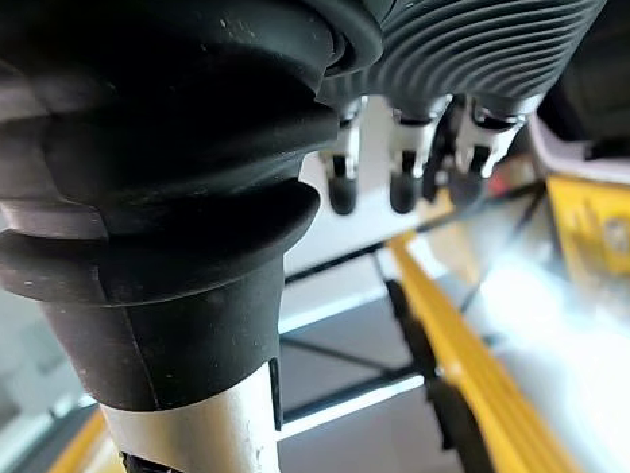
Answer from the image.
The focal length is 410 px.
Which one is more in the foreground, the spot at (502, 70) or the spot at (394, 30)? the spot at (394, 30)
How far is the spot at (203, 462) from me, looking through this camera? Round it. 7 centimetres
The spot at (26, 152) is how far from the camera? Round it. 5 centimetres
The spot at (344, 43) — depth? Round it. 6 centimetres
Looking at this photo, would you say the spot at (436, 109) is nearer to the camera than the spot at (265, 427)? no
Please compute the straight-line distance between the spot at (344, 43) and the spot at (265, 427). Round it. 7 centimetres
